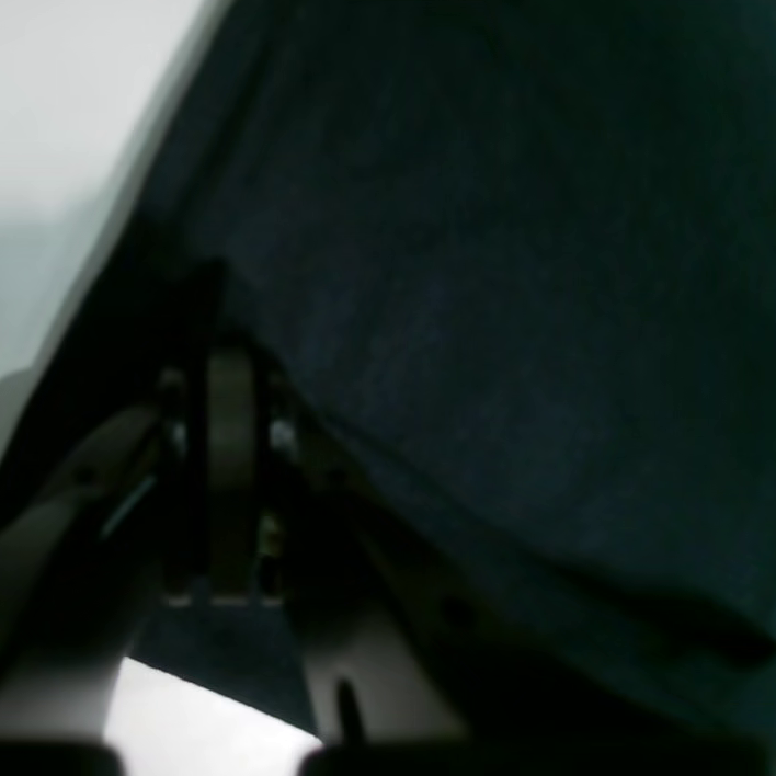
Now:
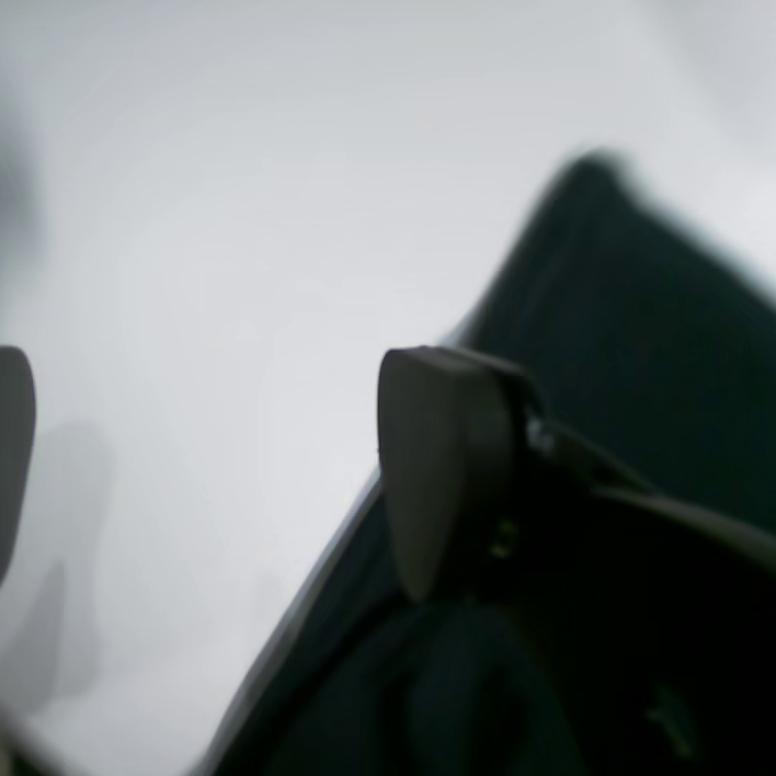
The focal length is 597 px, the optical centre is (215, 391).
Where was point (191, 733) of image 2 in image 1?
out of view
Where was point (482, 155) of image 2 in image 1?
out of view
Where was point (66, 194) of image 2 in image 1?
out of view
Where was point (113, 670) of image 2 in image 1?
out of view
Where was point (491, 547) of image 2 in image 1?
on the gripper
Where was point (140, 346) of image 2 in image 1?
out of view
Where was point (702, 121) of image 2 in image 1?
out of view
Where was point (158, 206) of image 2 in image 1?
out of view
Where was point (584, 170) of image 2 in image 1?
out of view
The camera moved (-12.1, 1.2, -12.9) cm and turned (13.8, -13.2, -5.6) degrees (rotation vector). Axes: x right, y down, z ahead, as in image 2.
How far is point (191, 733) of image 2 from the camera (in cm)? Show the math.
Same point in image 1: out of view, so can't triangulate
Depth by eye ≈ 22.2 cm
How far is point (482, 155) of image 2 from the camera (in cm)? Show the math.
Same point in image 1: out of view, so can't triangulate
Depth by eye ≈ 27.9 cm
